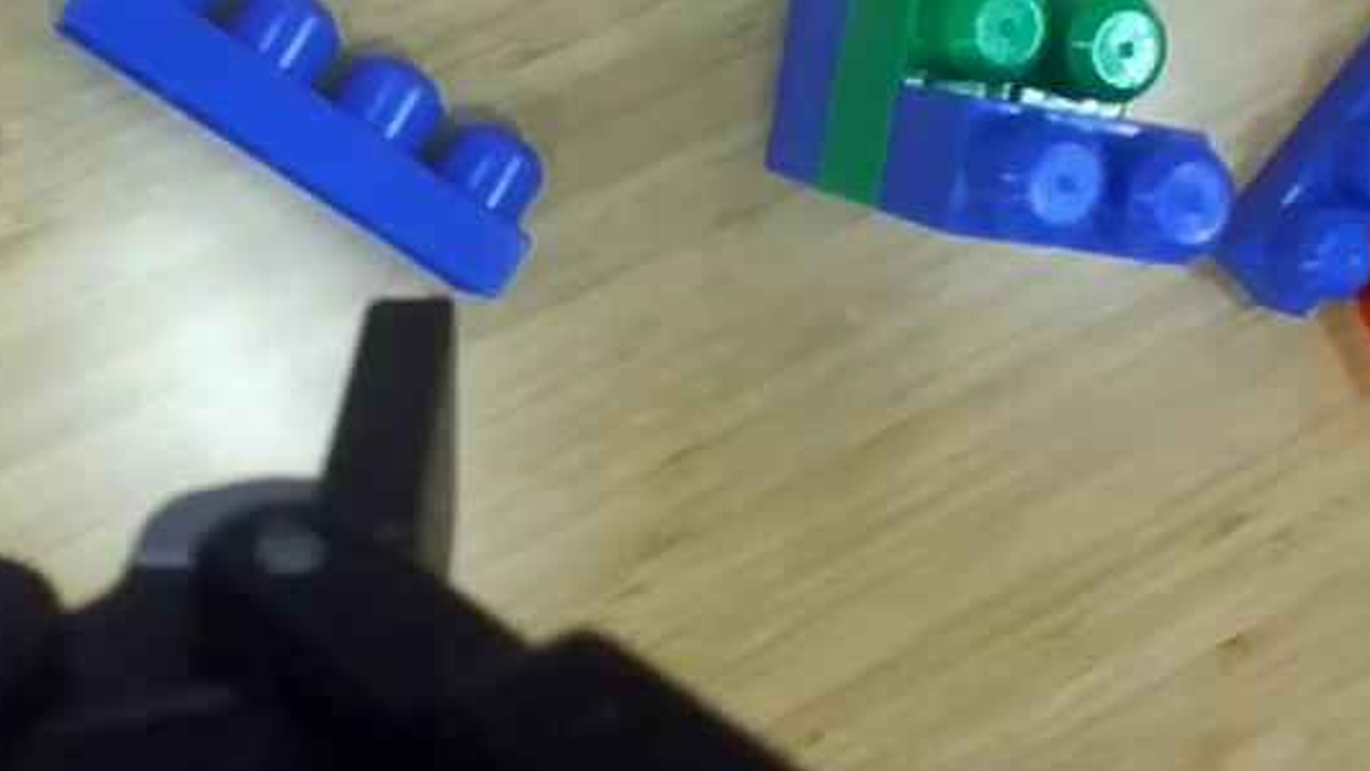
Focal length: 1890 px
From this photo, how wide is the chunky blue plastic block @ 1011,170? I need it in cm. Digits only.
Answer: 3.1
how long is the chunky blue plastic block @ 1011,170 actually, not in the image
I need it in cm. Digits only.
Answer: 7.9
